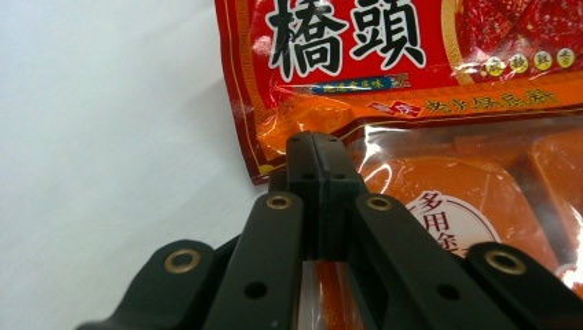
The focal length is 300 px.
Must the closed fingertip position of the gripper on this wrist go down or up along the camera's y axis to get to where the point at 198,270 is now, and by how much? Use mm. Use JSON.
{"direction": "down", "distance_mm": 18}

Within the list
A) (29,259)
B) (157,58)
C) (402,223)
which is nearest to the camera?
(402,223)

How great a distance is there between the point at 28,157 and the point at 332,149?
0.11 metres

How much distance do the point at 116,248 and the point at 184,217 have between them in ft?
0.08

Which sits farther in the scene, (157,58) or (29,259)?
(157,58)

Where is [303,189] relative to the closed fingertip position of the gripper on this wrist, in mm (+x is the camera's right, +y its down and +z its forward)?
(-7, 4, -33)

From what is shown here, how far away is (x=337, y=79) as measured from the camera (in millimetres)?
118

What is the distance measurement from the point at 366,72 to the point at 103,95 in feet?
0.36

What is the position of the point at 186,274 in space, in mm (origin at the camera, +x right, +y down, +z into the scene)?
(-20, 21, 56)

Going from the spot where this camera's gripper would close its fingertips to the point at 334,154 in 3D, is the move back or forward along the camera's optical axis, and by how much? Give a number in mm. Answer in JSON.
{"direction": "back", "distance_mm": 21}

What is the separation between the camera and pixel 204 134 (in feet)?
0.39

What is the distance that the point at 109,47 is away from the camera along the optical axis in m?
0.13

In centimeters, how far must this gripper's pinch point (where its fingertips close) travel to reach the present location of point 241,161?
2.9

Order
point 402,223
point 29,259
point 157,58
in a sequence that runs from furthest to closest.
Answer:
point 157,58, point 29,259, point 402,223

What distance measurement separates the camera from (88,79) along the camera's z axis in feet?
0.41

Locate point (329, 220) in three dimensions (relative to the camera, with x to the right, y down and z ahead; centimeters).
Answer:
(1.0, 1.5, 7.9)

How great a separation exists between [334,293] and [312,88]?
6.9 cm

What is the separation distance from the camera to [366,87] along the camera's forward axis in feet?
0.38

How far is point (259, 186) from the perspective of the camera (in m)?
0.11

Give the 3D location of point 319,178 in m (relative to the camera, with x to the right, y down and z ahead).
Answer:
(0.007, 0.003, 0.079)

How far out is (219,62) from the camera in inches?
5.28

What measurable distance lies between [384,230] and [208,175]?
72 mm

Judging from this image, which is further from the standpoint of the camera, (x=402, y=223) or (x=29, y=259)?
(x=29, y=259)

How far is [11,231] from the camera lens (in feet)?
0.33

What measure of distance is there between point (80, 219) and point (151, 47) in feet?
0.26

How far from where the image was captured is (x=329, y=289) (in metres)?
0.09
